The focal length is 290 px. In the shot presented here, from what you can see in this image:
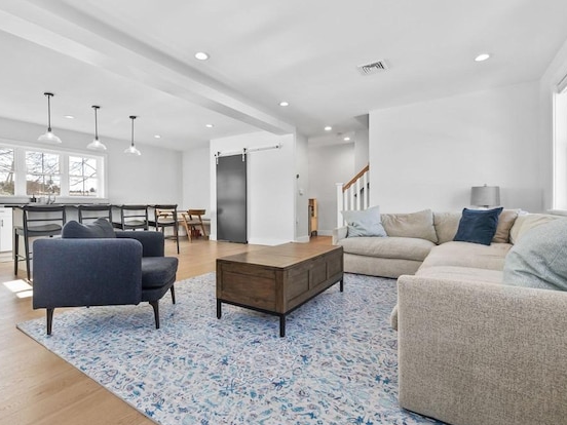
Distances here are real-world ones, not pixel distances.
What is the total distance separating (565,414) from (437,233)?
3103 millimetres

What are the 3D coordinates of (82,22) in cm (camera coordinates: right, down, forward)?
(-169, -160, 235)

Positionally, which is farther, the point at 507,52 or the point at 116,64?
the point at 507,52

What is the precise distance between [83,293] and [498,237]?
4008mm

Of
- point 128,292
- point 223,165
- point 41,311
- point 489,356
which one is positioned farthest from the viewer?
point 223,165

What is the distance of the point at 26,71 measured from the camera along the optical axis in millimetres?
3297

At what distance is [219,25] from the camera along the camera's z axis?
8.44ft

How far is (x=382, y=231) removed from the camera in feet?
13.0

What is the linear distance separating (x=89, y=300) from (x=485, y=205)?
15.1 feet

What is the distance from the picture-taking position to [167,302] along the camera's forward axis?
8.66 ft

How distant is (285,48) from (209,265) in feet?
9.76

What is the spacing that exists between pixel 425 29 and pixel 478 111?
2264 mm

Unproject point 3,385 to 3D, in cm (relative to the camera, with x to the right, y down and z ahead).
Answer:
(-142, 88, 141)

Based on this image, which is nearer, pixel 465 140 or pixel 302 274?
pixel 302 274

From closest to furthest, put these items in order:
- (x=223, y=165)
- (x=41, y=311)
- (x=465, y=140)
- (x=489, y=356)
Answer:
(x=489, y=356) < (x=41, y=311) < (x=465, y=140) < (x=223, y=165)

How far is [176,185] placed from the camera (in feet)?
27.6

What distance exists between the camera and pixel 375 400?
138 centimetres

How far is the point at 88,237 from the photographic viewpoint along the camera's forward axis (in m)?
2.15

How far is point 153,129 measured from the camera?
6152 mm

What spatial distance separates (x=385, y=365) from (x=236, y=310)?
125 centimetres

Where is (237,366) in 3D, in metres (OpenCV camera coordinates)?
(-0.26, 0.87, 1.63)

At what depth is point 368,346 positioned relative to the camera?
1.89 meters

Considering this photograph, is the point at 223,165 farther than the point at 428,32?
Yes
